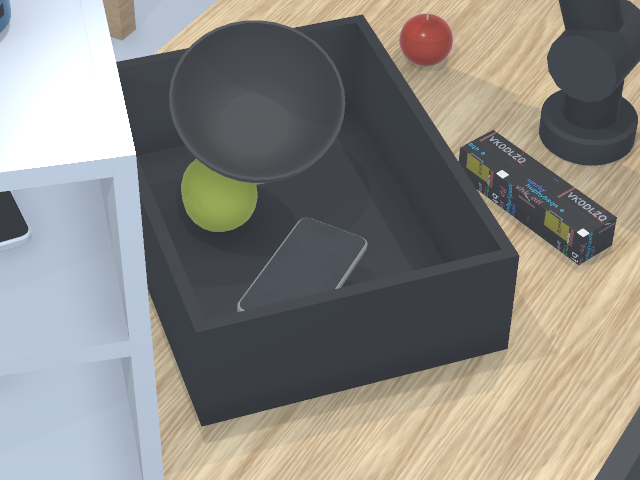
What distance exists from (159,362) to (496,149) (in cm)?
43.1

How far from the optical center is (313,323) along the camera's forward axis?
1404 millimetres

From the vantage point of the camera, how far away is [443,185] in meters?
1.554

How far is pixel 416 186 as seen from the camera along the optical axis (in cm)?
163.2

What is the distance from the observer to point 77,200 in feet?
3.841

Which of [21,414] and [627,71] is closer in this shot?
[21,414]

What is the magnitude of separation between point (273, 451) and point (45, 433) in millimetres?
272

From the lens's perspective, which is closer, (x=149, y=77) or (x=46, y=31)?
(x=46, y=31)

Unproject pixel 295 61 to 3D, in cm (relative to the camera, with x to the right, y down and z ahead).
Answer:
(-2.4, -17.8, 160.8)

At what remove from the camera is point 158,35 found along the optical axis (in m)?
3.050

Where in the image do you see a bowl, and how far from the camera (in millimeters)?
(256, 101), 1619 millimeters

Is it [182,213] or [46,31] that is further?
[182,213]

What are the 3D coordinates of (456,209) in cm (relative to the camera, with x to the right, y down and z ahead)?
(13.0, -2.9, 153.3)

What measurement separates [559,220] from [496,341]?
0.537 feet

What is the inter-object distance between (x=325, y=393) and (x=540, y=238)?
0.308m

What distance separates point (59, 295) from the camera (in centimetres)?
109.7

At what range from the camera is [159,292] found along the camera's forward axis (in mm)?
1507

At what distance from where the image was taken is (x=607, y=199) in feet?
5.511
